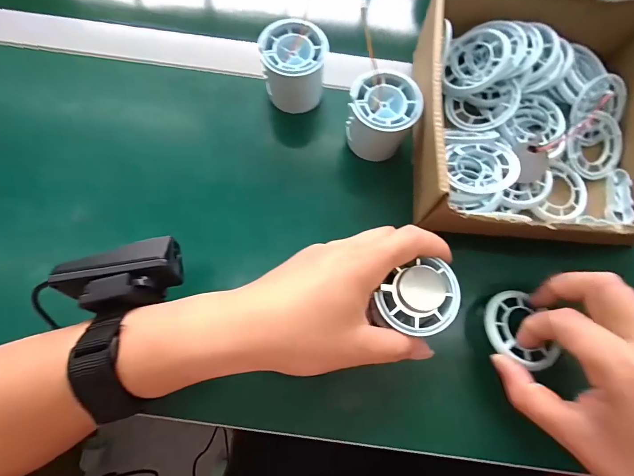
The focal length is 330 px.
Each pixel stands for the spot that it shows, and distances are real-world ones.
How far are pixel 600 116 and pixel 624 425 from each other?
0.839 ft

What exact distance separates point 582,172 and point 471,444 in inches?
9.58

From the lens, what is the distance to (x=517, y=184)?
0.947 feet

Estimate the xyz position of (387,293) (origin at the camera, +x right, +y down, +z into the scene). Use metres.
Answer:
(0.046, 0.036, 0.218)

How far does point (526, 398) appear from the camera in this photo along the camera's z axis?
8.30 inches

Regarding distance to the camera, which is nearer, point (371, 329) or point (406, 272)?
point (371, 329)

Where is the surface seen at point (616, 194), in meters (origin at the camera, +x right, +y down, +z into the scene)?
(0.263, -0.038, 0.293)

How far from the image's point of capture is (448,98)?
0.303m

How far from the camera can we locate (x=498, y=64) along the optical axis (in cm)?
27.6

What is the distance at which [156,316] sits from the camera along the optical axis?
0.609ft

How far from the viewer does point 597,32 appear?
11.67 inches

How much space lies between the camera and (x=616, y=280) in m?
0.200

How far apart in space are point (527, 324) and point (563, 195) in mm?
133

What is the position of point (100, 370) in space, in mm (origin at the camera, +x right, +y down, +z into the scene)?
(-109, 67, 170)

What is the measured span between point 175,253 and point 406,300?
15.6 cm

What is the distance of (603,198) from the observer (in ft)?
0.981

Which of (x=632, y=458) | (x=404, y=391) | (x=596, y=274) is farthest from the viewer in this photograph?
(x=404, y=391)

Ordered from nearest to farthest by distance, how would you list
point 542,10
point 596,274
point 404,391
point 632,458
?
point 632,458
point 596,274
point 404,391
point 542,10

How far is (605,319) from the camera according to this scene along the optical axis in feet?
0.640

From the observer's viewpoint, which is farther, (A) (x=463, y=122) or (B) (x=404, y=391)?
(A) (x=463, y=122)

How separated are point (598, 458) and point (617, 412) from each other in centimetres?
3.1

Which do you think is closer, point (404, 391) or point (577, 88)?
point (404, 391)

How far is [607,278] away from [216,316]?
0.231m
